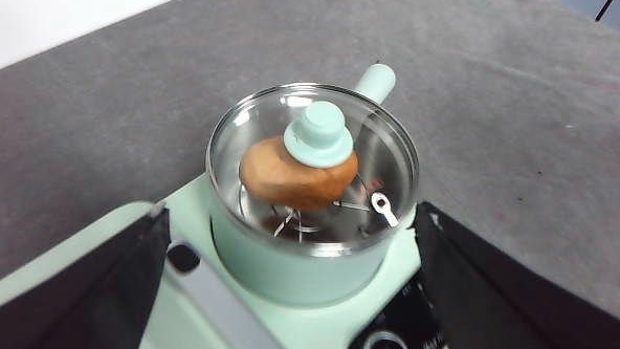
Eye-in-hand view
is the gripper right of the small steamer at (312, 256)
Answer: no
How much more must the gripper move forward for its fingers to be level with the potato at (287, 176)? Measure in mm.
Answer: 205 millimetres
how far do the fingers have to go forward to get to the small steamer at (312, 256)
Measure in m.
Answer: 0.144 metres
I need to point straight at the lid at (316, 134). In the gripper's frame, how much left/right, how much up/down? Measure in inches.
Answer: right by 0.6 inches / down by 2.5 inches
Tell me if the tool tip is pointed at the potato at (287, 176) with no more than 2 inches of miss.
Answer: no
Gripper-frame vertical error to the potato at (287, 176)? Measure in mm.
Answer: down by 101 millimetres
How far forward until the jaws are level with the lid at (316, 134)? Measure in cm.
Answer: 19.5 centimetres
